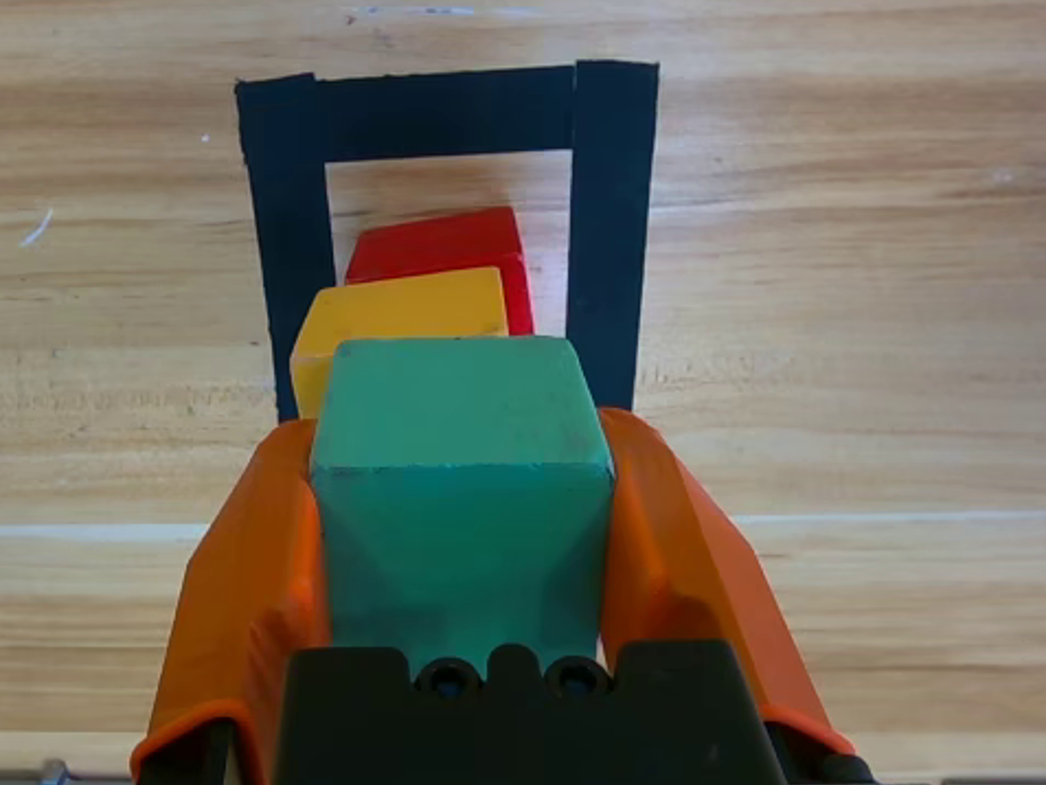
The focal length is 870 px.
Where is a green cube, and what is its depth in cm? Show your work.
Pixel: (457, 492)
Edge pixels: (319, 505), (610, 505)
Apparent span = 610 - 319 = 291 px
Physical span ≈ 3.9 cm
Distance = focal length × physical span / apparent span = 870 × 3.9 / 291 = 11.7 cm
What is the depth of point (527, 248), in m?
0.226
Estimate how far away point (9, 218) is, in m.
0.230
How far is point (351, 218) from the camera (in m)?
0.225
